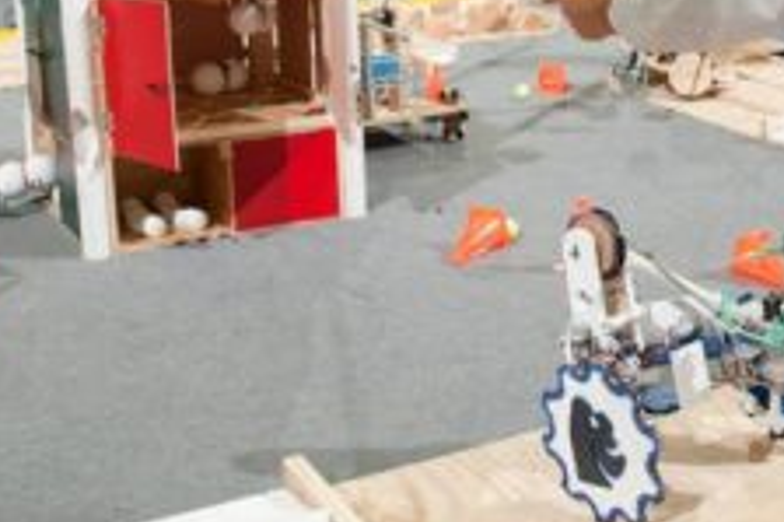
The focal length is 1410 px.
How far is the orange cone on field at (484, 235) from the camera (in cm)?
493.0
